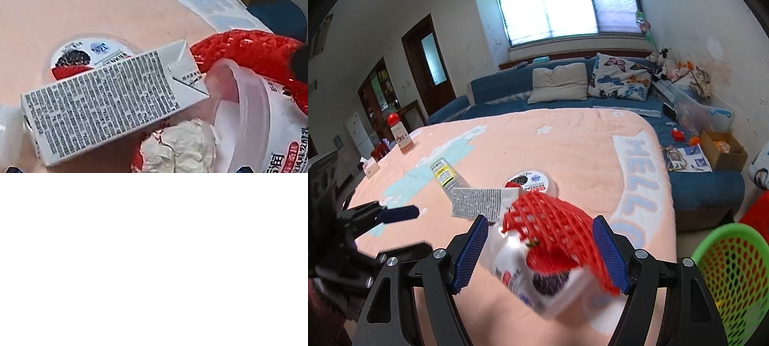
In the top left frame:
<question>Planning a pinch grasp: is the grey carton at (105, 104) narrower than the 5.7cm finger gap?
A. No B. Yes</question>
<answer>B.</answer>
